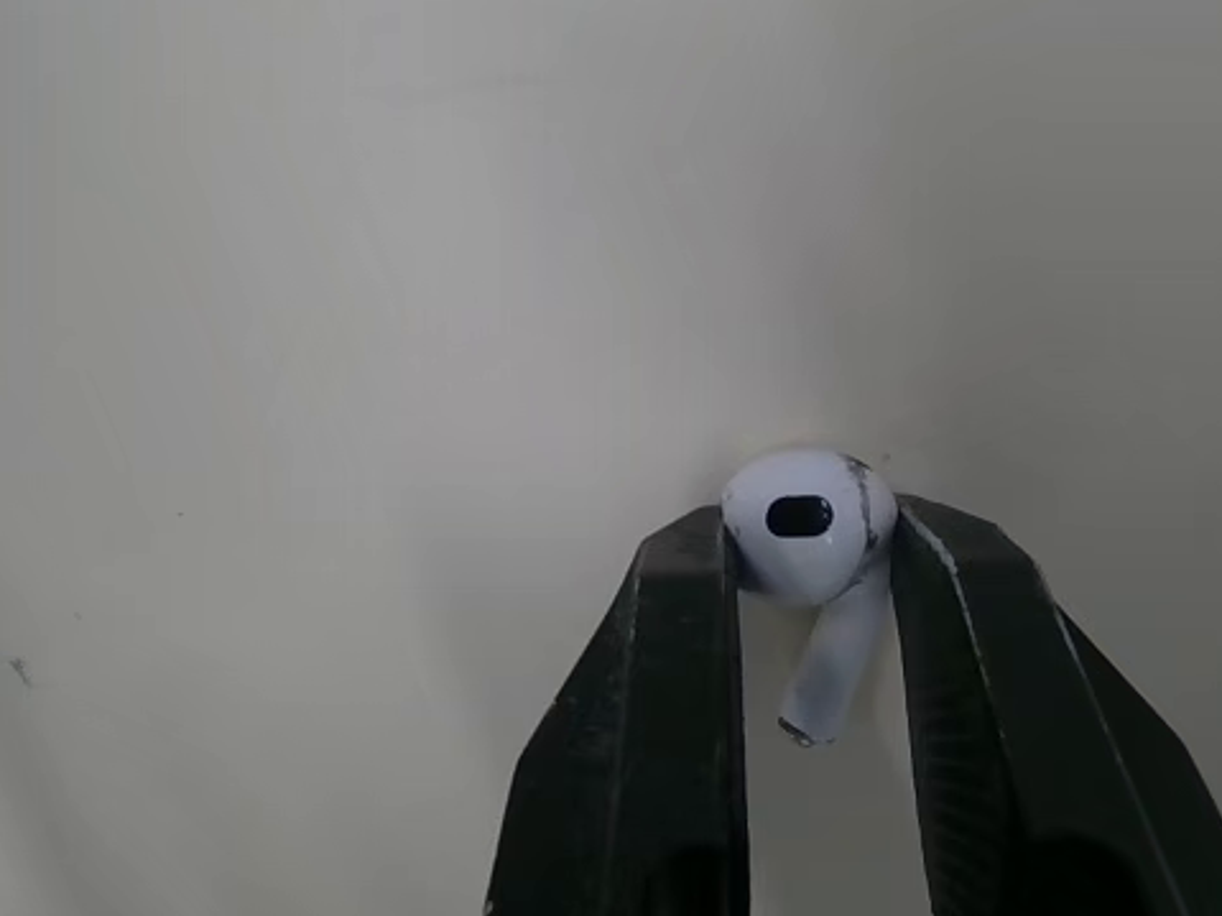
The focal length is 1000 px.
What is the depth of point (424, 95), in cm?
9.3
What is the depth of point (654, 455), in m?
0.099
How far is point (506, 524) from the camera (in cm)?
10.2
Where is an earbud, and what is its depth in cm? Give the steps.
Location: (809, 514)
Opposite edges: (792, 450), (858, 684)
Apparent span = sqrt((858 - 792)**2 + (684 - 450)**2) = 243 px
Real span ~ 2.4 cm
Distance from the camera = focal length * real span / apparent span = 1000 * 2.4 / 243 = 9.9 cm
